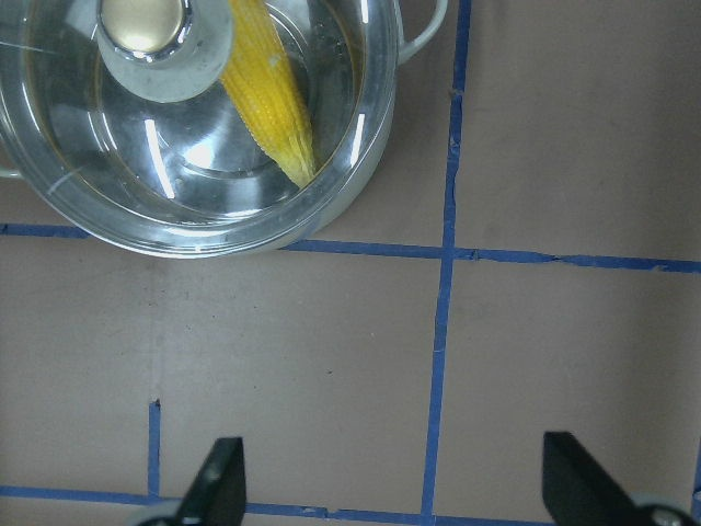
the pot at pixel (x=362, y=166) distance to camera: 30.2 centimetres
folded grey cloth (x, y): not in this picture
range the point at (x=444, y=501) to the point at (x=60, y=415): 34.5 centimetres
